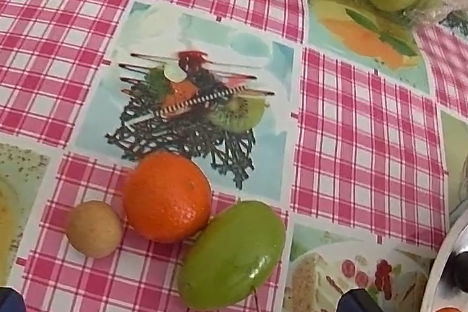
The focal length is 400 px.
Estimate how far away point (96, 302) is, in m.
0.17
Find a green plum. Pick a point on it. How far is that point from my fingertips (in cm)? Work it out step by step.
Where the fingertips would meet: at (178, 285), depth ≈ 13.1 cm
Green plum: at (232, 258), depth ≈ 16.0 cm
Forward = object depth - fingertip depth = 16.0 - 13.1 = 2.9 cm
Right of the fingertips ≈ 2.2 cm
Down from the fingertips ≈ -0.4 cm
Straight-line distance = sqrt(forward^2 + right^2 + down^2) = sqrt(2.9^2 + 2.2^2 + (-0.4)^2) = 3.7 cm
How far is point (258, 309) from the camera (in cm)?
18.3
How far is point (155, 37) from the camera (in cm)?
23.7
